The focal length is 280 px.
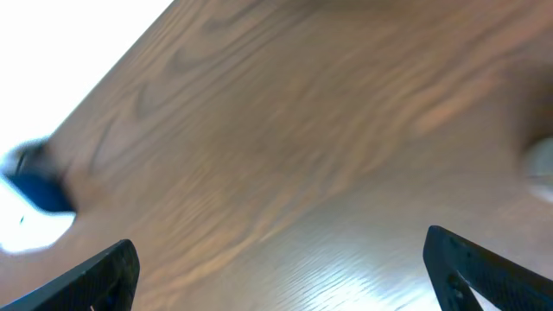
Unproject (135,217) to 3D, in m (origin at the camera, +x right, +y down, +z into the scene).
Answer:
(-0.212, 0.096, 0.425)

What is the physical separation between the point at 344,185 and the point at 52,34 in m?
0.383

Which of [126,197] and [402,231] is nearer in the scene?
[402,231]

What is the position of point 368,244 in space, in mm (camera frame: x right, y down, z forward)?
(108, 104, 320)

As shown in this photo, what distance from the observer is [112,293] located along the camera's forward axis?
8.2 centimetres

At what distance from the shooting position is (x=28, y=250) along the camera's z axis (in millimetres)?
505

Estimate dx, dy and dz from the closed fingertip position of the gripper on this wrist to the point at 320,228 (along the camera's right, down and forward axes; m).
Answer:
(0.056, 0.054, 0.242)

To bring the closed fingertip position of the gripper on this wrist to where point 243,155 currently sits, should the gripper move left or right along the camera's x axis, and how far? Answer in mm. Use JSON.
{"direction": "left", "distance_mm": 40}

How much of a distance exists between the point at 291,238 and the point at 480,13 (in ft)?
1.041

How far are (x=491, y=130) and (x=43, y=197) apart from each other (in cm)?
61.0

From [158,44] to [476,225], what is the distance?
457 millimetres

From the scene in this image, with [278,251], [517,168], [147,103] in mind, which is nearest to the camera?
[517,168]

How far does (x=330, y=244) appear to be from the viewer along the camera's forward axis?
334 millimetres

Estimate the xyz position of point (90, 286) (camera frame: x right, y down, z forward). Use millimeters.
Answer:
(-46, 33, 70)

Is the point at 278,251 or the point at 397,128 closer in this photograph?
the point at 397,128

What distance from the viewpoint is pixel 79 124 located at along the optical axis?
17.99 inches

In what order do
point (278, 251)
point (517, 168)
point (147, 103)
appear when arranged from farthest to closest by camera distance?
point (147, 103)
point (278, 251)
point (517, 168)

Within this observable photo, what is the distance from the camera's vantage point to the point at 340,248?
0.330m

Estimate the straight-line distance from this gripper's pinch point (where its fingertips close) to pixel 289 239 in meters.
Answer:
0.266

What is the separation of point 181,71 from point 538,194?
43.4 centimetres

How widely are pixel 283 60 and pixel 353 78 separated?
88 millimetres

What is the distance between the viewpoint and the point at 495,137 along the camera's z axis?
280mm

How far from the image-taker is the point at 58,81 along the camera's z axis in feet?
1.265

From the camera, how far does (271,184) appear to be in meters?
0.355

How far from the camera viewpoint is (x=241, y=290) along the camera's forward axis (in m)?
0.372

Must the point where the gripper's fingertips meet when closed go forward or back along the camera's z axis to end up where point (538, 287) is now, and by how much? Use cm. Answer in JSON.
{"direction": "back", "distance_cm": 3.5}

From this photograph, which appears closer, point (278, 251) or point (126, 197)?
point (278, 251)
